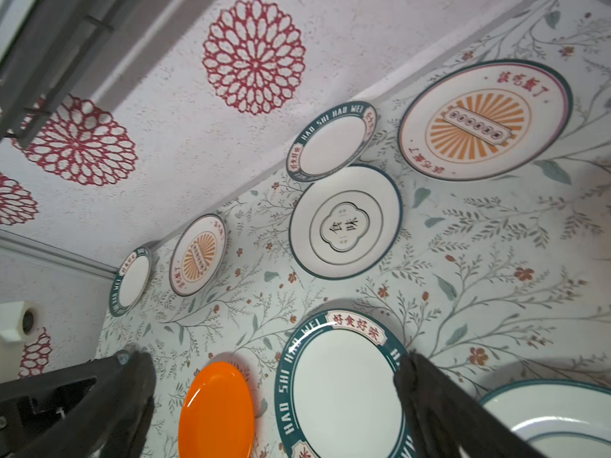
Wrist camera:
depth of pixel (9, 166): 45.4cm
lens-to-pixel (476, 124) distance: 36.2cm
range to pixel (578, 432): 22.8cm
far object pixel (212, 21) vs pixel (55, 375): pixel (212, 21)
